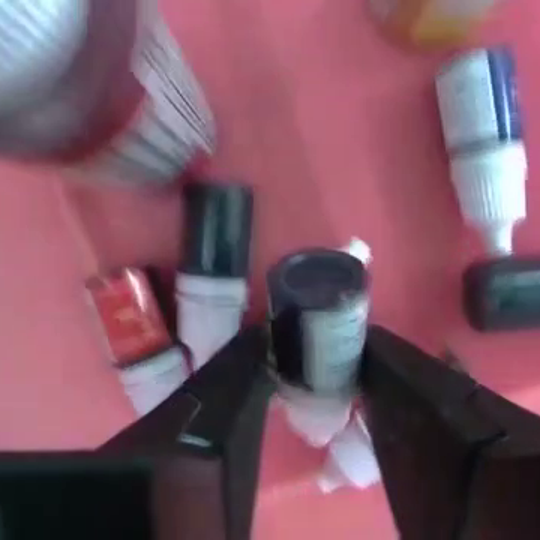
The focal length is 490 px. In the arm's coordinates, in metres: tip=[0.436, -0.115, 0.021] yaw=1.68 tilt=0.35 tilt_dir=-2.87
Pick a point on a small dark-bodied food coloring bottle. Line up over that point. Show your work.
Small dark-bodied food coloring bottle: pixel (317, 314)
Spot straight below the gripper: (322, 351)
Error right in the image ~ -0.002 m
Error up in the image ~ 0.011 m
Image right, in the arm's axes = (cos(yaw), sin(yaw)) = (cos(1.68), sin(1.68)) = (-0.109, 0.994)
Image up, in the arm's axes = (-sin(yaw), cos(yaw)) = (-0.994, -0.109)
Move = error right * image right + error up * image up = -0.002 * (-0.109, 0.994) + 0.011 * (-0.994, -0.109) = (-0.011, -0.003) m
Target = tip + move = (0.436, -0.115) + (-0.011, -0.003) = (0.425, -0.118) m
Distance to move = sqrt((-0.011)**2 + (-0.003)**2) = 0.011 m
Lined up before the move (within 0.02 m)? 0.011 < 0.02, so yes
